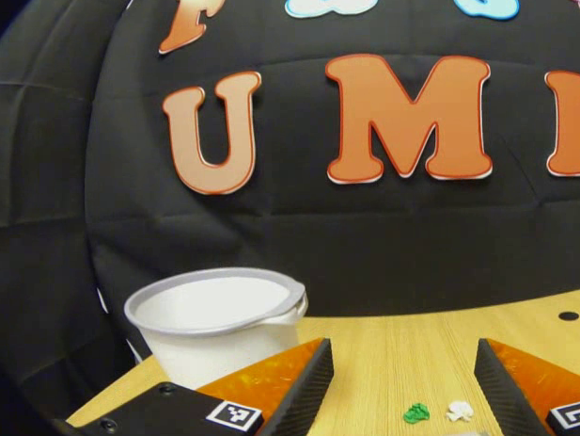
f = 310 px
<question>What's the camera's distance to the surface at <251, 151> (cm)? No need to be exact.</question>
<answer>roughly 66 cm</answer>
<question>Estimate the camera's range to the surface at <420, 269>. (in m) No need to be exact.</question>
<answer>roughly 0.60 m</answer>
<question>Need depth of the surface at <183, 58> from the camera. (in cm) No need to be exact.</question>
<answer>roughly 68 cm</answer>
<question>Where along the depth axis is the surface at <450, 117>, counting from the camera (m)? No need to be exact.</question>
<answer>roughly 0.50 m</answer>
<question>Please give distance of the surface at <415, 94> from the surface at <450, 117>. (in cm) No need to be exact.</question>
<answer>roughly 9 cm</answer>
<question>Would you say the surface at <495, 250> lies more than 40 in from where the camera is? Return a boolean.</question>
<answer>false</answer>
